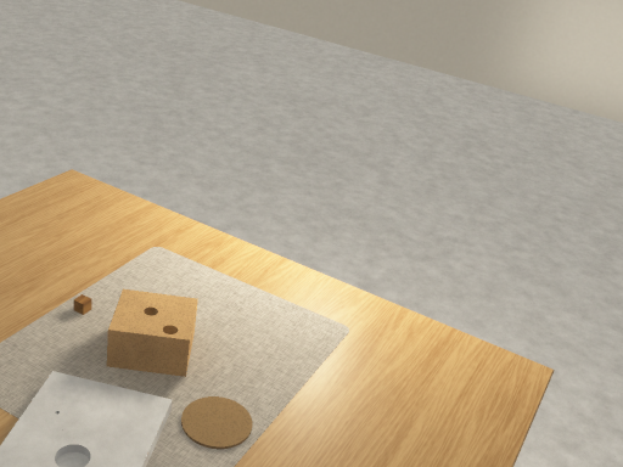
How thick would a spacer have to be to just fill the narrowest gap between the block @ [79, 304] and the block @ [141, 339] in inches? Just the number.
2.3
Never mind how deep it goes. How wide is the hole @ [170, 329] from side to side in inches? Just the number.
0.8
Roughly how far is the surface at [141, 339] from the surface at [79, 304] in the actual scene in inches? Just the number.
6.6
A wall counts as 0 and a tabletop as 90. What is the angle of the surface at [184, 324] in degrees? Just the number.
89
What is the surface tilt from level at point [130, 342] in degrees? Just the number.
90
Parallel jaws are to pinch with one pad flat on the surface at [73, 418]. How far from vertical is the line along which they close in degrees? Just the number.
0
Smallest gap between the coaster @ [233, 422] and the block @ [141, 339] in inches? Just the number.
2.0
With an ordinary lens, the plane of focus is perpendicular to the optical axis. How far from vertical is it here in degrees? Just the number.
28
